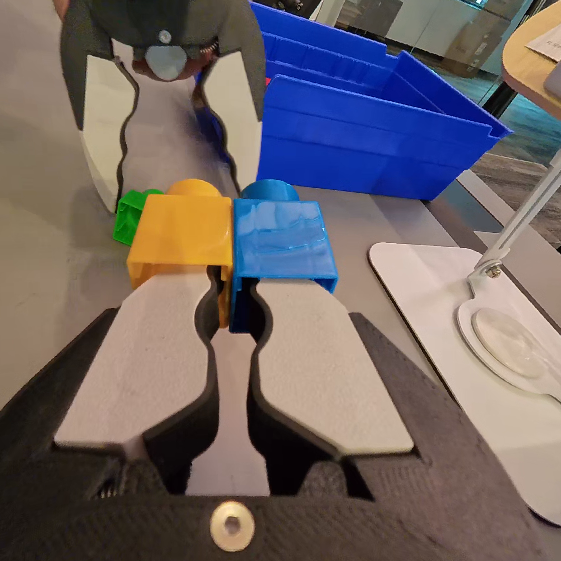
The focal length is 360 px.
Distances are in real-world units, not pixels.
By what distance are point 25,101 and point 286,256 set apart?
331 millimetres

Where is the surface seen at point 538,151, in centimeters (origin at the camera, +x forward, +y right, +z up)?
(428.0, 269.7, 138.6)

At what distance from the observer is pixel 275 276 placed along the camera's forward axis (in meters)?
0.11

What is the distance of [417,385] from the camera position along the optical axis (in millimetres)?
81

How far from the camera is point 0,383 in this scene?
0.15 m

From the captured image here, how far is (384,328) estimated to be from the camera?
11.35 inches

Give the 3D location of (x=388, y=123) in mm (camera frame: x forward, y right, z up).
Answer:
(342, 94, 142)

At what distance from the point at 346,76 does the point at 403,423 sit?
537 mm

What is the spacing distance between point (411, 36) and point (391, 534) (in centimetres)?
639.7

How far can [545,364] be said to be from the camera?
0.32 metres

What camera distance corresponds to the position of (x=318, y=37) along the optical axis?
1.507 ft

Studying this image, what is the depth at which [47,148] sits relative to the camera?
0.27 metres

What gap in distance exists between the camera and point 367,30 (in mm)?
4939

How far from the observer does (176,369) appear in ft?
0.25

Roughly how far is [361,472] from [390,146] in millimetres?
357

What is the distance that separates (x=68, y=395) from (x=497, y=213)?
22.74 inches

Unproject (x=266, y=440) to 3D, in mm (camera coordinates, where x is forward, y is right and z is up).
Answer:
(74, -4, -32)
